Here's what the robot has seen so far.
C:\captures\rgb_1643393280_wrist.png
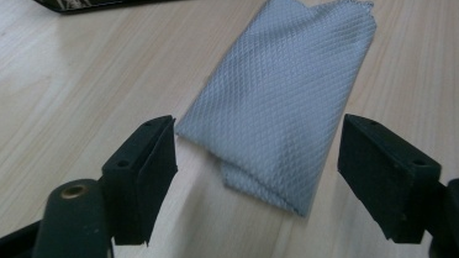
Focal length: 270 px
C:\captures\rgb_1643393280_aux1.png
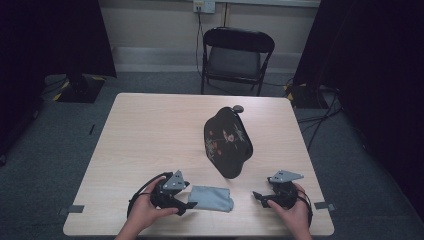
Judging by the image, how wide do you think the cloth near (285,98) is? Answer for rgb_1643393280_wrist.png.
2.9 in.

